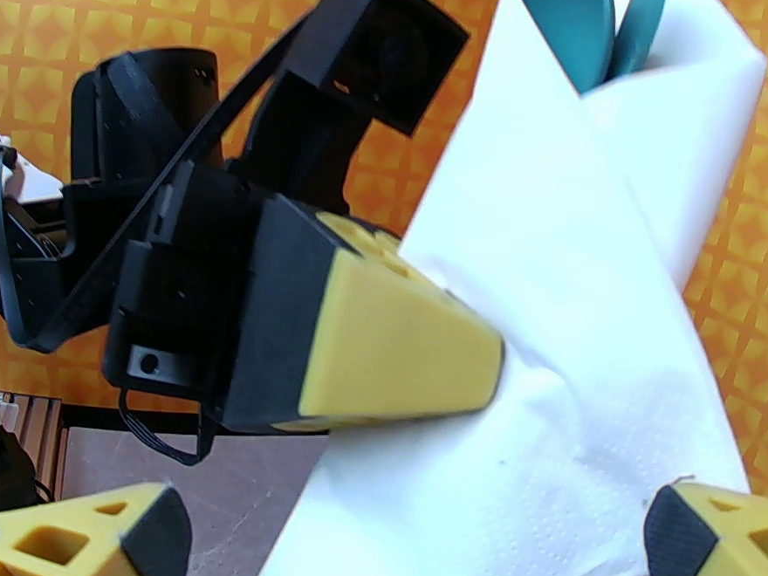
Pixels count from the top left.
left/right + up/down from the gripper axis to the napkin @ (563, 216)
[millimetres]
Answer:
right 28 mm; up 34 mm
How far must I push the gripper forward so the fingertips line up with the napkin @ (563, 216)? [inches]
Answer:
1.6 in
